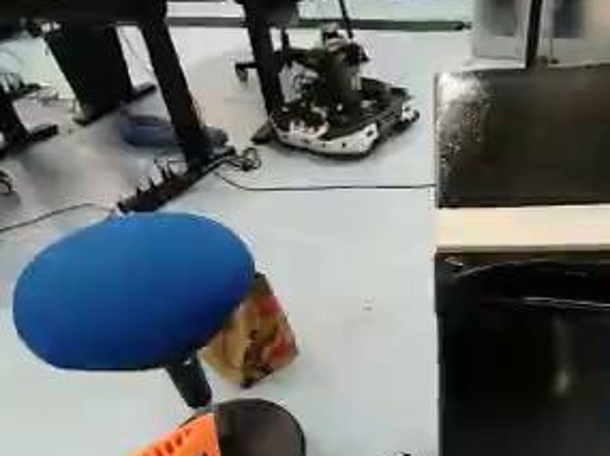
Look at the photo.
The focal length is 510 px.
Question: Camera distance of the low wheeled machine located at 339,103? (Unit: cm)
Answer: about 239.9 cm

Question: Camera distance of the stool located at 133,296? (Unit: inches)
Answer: about 27.3 in

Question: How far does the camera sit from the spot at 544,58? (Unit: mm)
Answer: about 3054 mm

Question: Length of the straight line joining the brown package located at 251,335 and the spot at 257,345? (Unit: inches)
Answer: about 1.7 in

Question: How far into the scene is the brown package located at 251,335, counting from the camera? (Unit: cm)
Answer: about 122.9 cm

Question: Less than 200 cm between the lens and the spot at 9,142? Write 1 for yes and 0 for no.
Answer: 0

